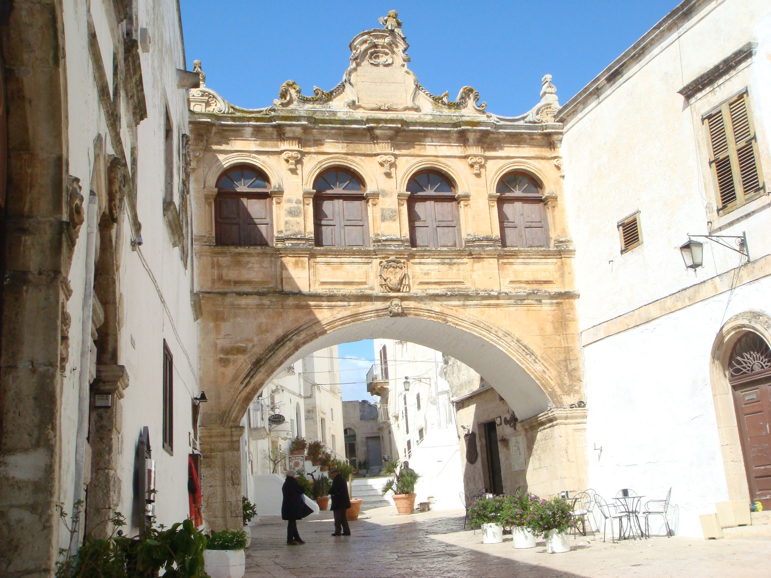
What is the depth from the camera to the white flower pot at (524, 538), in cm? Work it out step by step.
Edge pixels: (512, 537), (535, 537)
Physical size across the view ≈ 28.6 cm
Apparent size = 535 - 512 = 23 px
Focal length ≈ 780 px
Depth = focal length · physical size / apparent size = 780 · 28.6 / 23 = 969.9 cm
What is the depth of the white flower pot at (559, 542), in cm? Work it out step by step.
Edge pixels: (545, 543), (569, 543)
Physical size across the view ≈ 28.3 cm
Apparent size = 569 - 545 = 24 px
Depth = focal length · physical size / apparent size = 780 · 28.3 / 24 = 919.8 cm
